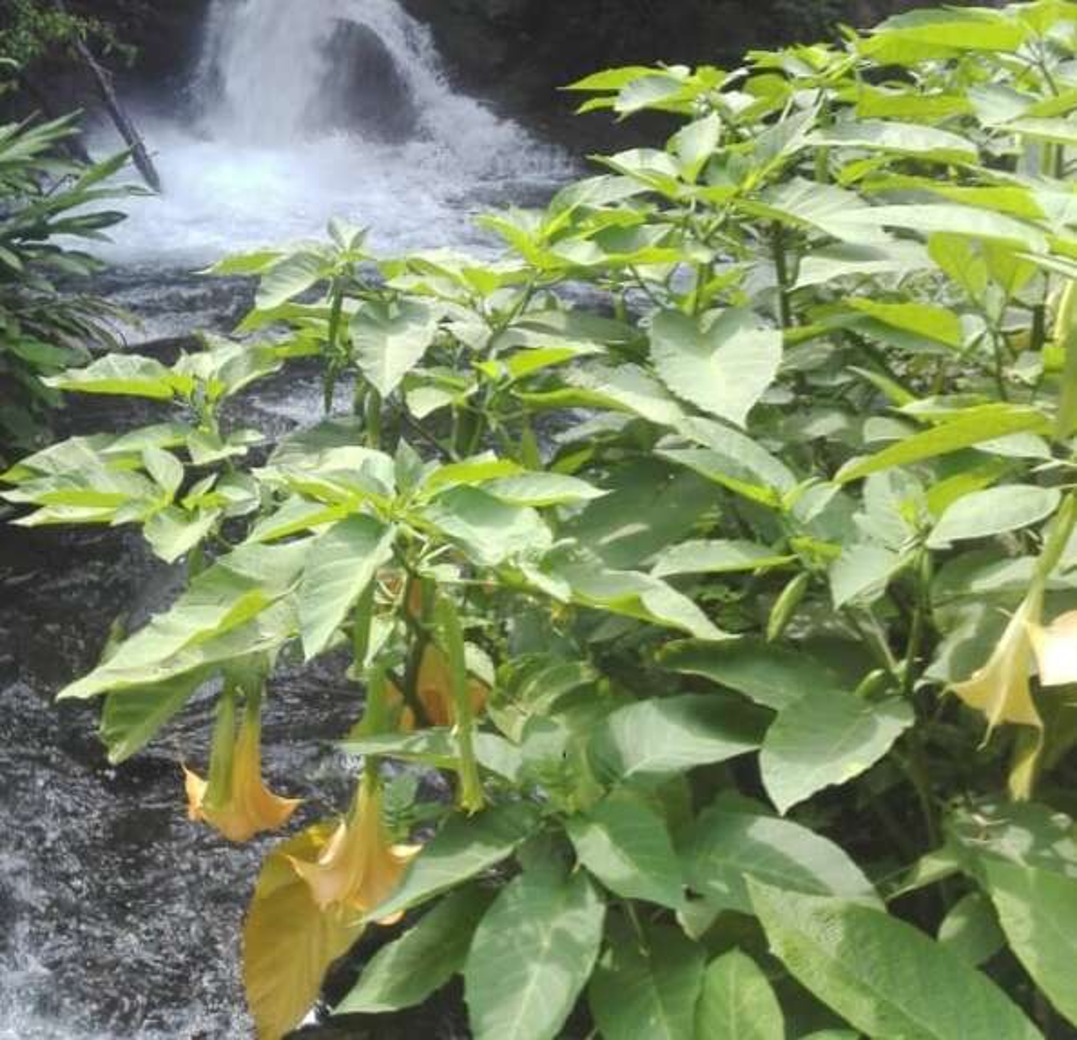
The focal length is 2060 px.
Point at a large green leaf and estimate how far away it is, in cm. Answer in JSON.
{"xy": [209, 622], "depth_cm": 209.8}
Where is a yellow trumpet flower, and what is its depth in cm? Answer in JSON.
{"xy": [236, 780], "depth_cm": 238.1}
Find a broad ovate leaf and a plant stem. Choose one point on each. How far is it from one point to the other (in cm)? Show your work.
Broad ovate leaf: pixel (764, 857), depth: about 204.5 cm
Plant stem: pixel (782, 274), depth: about 256.1 cm
Difference across the image: about 64.5 cm
Depth difference = 256.1 - 204.5 = 51.6 cm
Distance = sqrt(difference across the image^2 + depth difference^2) = sqrt(64.5^2 + 51.6^2) = 82.6 cm
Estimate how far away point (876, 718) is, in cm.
207.3
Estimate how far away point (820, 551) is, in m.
2.16
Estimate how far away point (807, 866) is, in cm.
203.6
